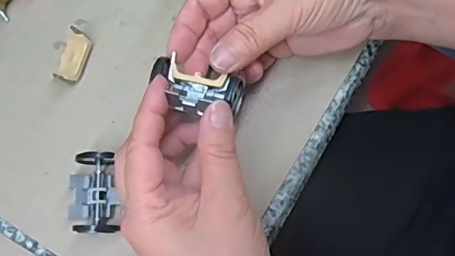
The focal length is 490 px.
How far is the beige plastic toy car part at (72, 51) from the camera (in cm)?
32.3
